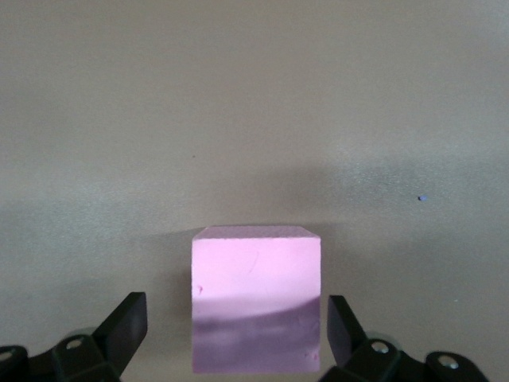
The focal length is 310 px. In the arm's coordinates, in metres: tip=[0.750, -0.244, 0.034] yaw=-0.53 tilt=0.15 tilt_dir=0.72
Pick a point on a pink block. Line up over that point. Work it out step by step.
Pink block: pixel (256, 298)
Spot straight below the gripper: (237, 310)
Offset right in the picture ≈ 0.009 m
Offset up in the picture ≈ 0.012 m
Picture right, in the arm's axes = (cos(yaw), sin(yaw)) = (cos(-0.53), sin(-0.53)) = (0.863, -0.506)
Picture up, in the arm's axes = (-sin(yaw), cos(yaw)) = (0.506, 0.863)
Move = offset right · picture right + offset up · picture up = 0.009 · (0.863, -0.506) + 0.012 · (0.506, 0.863) = (0.014, 0.006) m
New position = tip + move = (0.750, -0.244) + (0.014, 0.006) = (0.764, -0.238) m
Length of the move = √(0.014² + 0.006²) = 0.015 m
Already lined up (within 0.02 m)? 0.015 < 0.02, so yes
